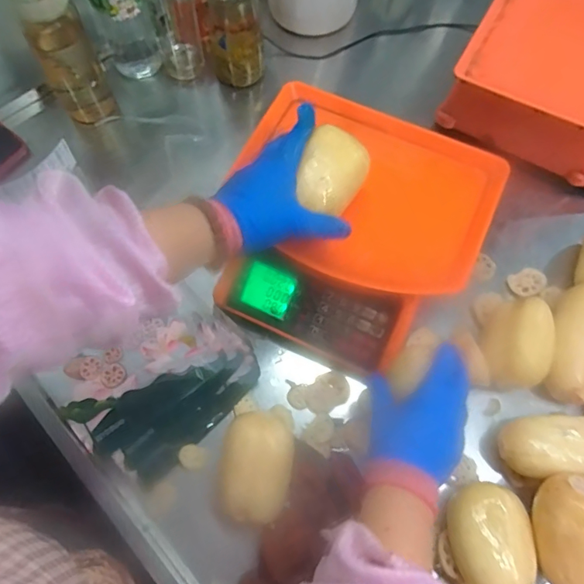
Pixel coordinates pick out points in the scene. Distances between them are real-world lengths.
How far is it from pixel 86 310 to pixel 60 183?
0.101 metres

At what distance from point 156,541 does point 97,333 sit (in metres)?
0.271

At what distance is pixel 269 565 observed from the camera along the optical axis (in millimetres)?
463

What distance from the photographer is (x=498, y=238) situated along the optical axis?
64.0 cm

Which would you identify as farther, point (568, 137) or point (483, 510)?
point (568, 137)

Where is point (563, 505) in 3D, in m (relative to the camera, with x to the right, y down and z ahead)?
(0.262, 0.206, 0.436)

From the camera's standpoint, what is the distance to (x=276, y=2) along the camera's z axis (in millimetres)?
782

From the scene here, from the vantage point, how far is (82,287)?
0.324 m

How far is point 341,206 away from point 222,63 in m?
0.375

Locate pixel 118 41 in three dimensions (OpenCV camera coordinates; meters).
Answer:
(-0.279, -0.400, 0.761)

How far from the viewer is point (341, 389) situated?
0.548m

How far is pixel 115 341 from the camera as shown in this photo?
14.89 inches

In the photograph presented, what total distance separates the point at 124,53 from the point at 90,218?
0.539m

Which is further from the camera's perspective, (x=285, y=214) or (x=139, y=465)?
(x=139, y=465)

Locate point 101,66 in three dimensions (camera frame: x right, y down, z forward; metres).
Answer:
(-0.314, -0.369, 0.778)

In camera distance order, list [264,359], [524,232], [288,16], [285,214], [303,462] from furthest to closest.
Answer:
[288,16], [524,232], [264,359], [303,462], [285,214]

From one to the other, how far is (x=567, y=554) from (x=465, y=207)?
0.361 meters

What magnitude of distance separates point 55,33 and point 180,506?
1.960 feet

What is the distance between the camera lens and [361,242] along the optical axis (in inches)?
19.72

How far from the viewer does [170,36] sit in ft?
2.509

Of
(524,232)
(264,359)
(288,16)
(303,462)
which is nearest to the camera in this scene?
(303,462)

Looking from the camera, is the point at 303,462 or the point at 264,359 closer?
the point at 303,462

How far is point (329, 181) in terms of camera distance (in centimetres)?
45.2
